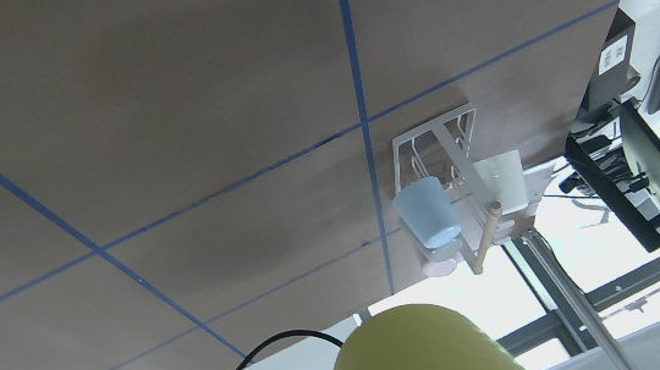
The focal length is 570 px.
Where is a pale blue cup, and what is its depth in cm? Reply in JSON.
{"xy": [422, 205], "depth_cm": 79.7}
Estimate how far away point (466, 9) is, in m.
0.670
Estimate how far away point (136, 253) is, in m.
0.801
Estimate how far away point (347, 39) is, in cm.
62.7
